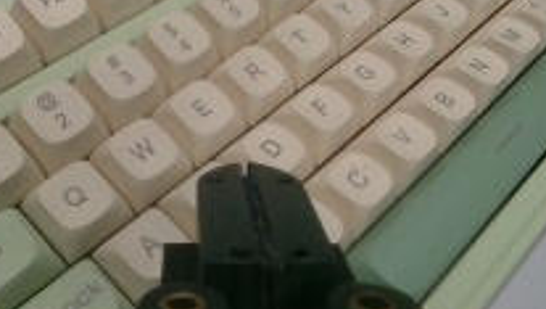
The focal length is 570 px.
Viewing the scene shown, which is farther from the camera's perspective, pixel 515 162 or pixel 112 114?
pixel 515 162

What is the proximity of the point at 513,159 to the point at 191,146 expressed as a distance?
81 millimetres

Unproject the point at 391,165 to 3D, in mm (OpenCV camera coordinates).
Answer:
(28, 3, 144)

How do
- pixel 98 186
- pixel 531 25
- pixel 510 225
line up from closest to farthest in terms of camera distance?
pixel 98 186, pixel 510 225, pixel 531 25

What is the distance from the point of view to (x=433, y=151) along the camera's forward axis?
149 mm

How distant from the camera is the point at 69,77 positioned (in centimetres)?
13.8

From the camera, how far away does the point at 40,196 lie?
114 millimetres

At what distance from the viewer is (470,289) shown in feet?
0.443

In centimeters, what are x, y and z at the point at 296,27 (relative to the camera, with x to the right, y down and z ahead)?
(0.6, -3.4, 16.0)

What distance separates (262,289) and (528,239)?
0.097 meters

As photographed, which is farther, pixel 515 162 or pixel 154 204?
pixel 515 162

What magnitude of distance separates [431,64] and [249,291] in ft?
0.379

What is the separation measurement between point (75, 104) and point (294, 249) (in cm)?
7.3

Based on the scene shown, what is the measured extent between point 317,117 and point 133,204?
0.166 ft

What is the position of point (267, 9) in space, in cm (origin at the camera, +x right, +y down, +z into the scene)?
(-0.2, -4.0, 16.3)

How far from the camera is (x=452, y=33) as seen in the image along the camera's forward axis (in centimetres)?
17.5

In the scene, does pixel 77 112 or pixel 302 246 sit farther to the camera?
pixel 77 112

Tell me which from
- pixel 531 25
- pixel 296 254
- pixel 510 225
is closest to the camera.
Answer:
pixel 296 254

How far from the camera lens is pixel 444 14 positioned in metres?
0.178

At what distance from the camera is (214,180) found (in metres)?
0.092

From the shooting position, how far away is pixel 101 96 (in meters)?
0.131

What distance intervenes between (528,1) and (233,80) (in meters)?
0.103

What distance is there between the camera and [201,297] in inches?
2.72
